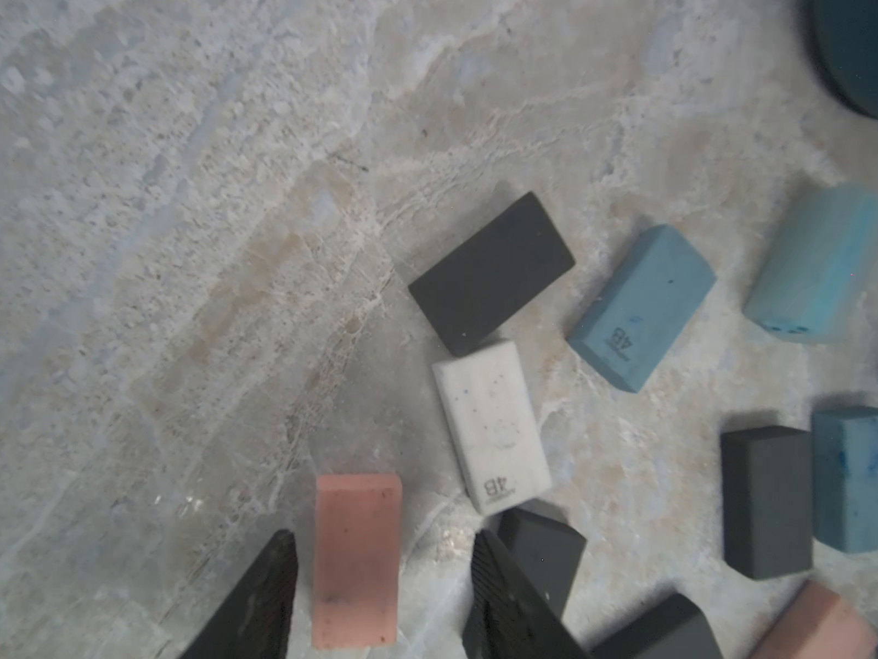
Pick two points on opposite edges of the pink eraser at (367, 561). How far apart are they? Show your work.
Physical span ≈ 2.4 cm
Opposite edges: (314, 560), (399, 563)
Span in pixels = √((399 - 314)² + (563 - 560)²) = 85 px
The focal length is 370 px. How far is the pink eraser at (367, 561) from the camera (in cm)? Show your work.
Distance from the camera = focal length × physical span / span in pixels = 370 × 2.4 / 85 = 10.4 cm
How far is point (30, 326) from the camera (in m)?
0.101
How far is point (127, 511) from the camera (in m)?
0.105
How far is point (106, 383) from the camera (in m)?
0.103
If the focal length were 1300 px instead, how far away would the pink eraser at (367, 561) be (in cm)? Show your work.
Distance from the camera = focal length × physical span / span in pixels = 1300 × 2.4 / 85 = 36.7 cm
